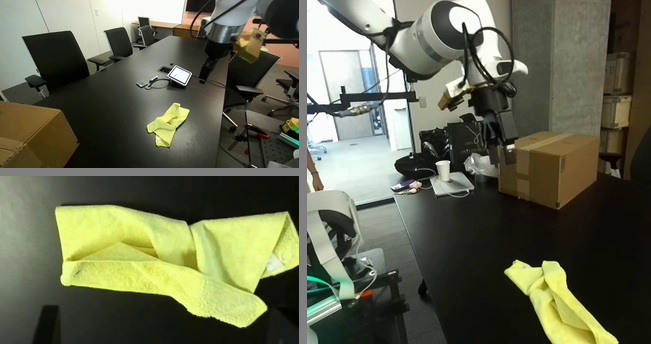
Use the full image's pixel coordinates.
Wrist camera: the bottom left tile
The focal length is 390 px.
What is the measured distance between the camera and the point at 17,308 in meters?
0.673

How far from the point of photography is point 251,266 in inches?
22.12

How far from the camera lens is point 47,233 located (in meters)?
0.604

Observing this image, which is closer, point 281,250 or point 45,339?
point 45,339

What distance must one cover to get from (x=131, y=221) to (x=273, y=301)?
0.769 feet

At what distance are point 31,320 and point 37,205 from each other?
0.217 metres

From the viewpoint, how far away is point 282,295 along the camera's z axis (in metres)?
0.586

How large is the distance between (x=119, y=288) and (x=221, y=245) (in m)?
0.168

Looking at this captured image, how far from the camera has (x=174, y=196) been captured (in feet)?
1.811

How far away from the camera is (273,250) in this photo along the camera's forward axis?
1.799 feet

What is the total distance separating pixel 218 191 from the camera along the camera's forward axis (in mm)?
542

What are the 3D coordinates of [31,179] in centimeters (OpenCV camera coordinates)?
(-17.8, -12.2, 57.1)

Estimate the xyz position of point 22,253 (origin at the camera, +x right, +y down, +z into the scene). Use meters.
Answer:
(-0.211, -0.011, 0.626)

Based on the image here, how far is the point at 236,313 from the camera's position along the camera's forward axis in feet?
1.881

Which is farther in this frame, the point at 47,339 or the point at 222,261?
the point at 222,261

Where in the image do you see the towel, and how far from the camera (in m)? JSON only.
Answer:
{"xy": [169, 276], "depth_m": 0.567}

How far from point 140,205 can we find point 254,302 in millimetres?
208

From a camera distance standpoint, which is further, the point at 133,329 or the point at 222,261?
the point at 133,329
